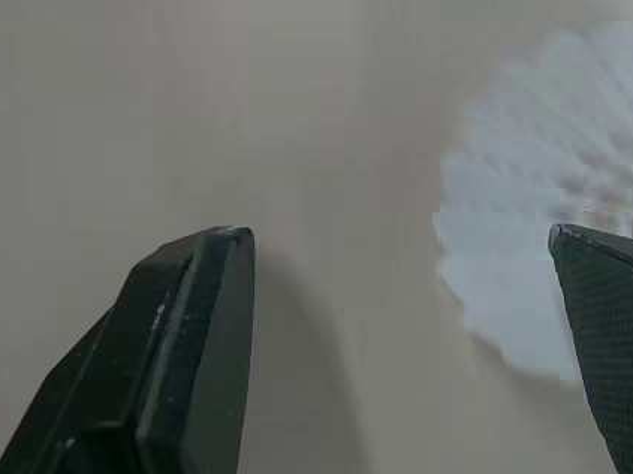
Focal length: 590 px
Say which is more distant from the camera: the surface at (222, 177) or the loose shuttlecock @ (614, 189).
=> the loose shuttlecock @ (614, 189)
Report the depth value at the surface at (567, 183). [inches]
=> about 4.8 in
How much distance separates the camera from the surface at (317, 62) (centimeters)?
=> about 11.2 cm
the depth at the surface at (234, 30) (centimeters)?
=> about 10.8 cm
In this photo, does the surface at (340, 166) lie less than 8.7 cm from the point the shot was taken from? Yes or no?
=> no
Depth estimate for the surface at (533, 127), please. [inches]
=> about 4.8 in
